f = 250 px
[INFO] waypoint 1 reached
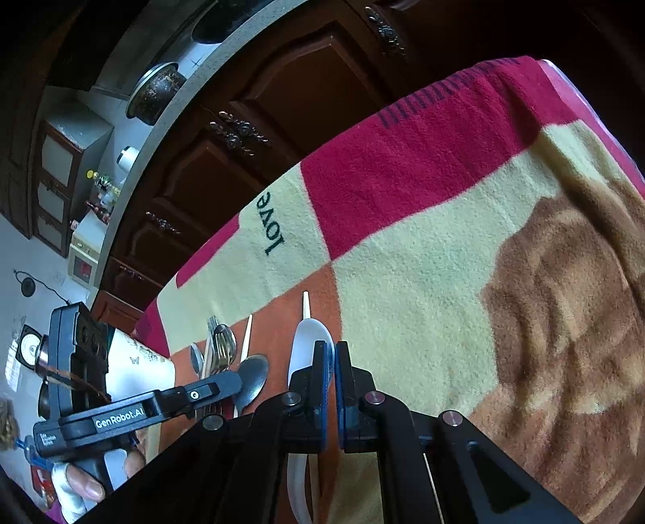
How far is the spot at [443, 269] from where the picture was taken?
Roughly 13.3 centimeters from the viewpoint.

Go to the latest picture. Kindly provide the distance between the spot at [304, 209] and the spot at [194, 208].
I'd say 63.6 centimeters.

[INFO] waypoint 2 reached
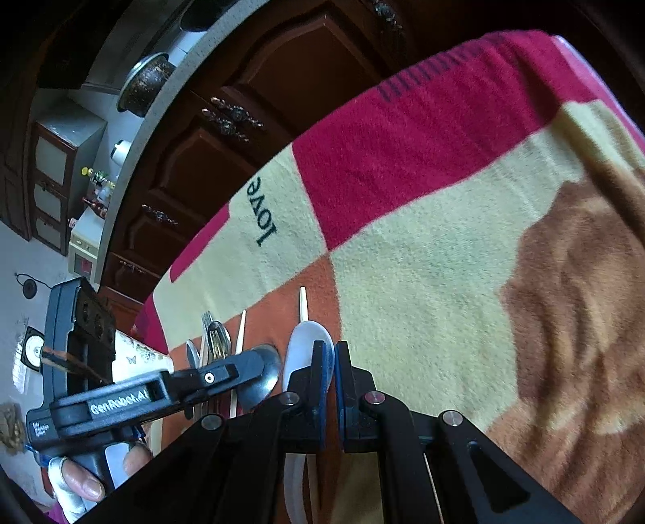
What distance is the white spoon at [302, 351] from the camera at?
Roughly 15.2 centimeters.

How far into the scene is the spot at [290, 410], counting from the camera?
7.4 centimeters or so.

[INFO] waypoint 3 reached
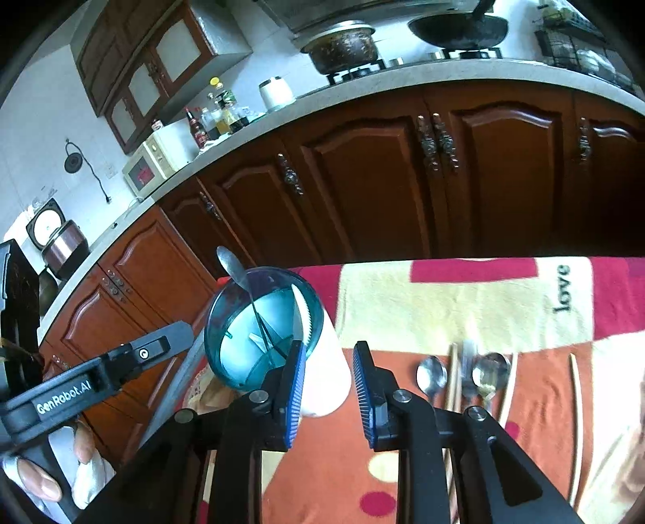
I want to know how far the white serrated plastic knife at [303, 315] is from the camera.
About 20.2 centimeters from the camera.

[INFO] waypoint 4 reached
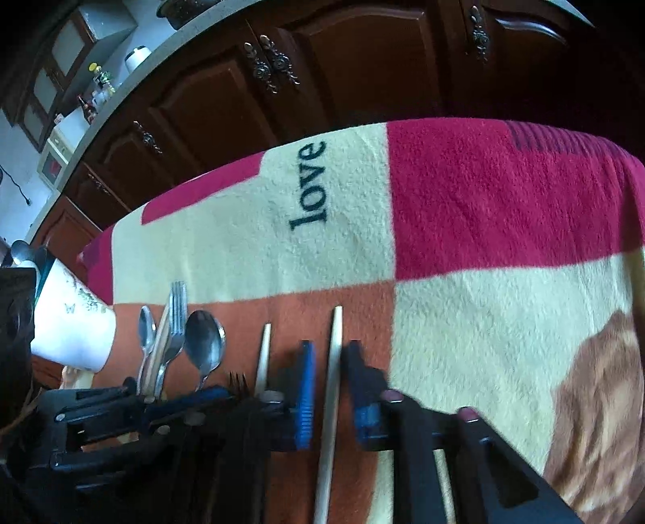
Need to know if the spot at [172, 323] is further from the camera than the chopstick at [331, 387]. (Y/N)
Y.

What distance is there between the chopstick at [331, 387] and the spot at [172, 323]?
Straight line: 14.5 centimeters.

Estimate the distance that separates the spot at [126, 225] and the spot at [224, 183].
Around 17.2 centimeters.

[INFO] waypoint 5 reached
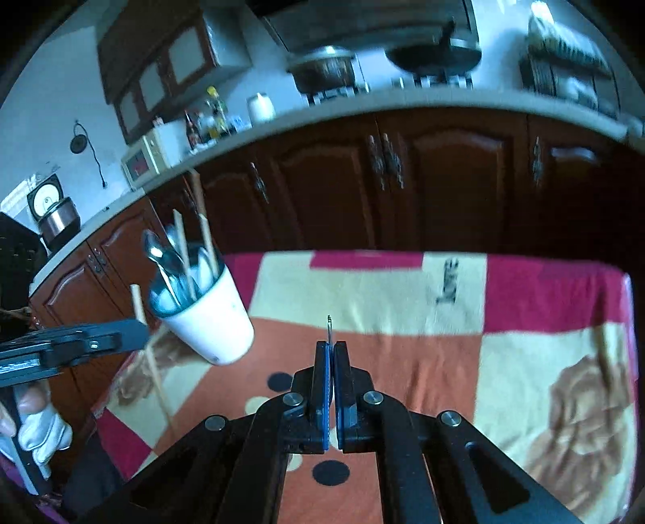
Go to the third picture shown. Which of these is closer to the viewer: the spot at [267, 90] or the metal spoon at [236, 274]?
The metal spoon at [236, 274] is nearer.

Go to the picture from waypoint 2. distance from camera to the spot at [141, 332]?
I'd estimate 42.8 centimeters.

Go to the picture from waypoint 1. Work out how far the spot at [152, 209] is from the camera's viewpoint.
It's about 64.2 centimeters away.

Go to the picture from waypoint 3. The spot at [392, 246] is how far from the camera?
Estimated at 76.4 centimeters.

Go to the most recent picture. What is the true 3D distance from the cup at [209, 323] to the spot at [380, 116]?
Close to 59.2 centimeters.

